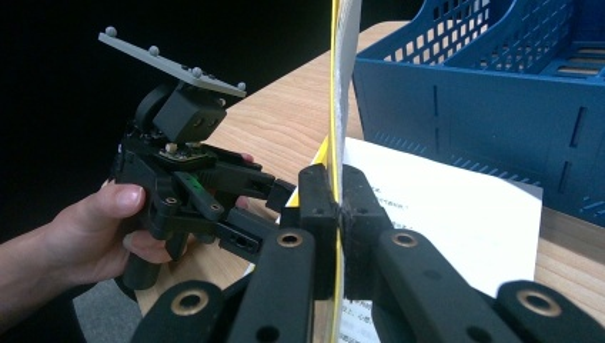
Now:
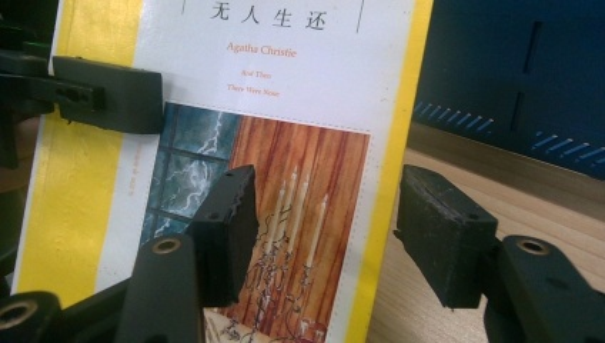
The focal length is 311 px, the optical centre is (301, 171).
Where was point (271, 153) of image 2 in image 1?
hidden
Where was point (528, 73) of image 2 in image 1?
[575, 146]
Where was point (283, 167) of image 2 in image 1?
hidden
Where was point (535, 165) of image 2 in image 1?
[584, 226]
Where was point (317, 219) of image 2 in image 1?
hidden
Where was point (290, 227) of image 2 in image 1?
hidden
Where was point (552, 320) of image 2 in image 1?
on the gripper
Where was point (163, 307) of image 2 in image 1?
on the gripper
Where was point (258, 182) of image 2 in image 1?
hidden
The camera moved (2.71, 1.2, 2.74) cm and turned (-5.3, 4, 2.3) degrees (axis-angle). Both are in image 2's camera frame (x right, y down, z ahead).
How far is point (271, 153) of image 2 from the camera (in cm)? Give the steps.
Match in image 1: hidden, so can't triangulate
Depth by eye ≈ 9.6 cm
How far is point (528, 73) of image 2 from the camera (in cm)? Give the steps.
Match in image 1: (575, 146)
Lens distortion: small
Without the rotation = (575, 146) rotated by (5.3, -4, -2.3) degrees = (540, 109)
Parallax in y = 109 − 73 = 36 px
Pixels from centre = 109 − 171 = -62 px
Depth = (focal length × move down − pixels from centre × move ahead) ÷ parallax = (311 × 1.2 − (-62) × 2.74) ÷ 36 = (373.2 − (-169.88)) ÷ 36 = 543.08 ÷ 36 = 15.1 cm
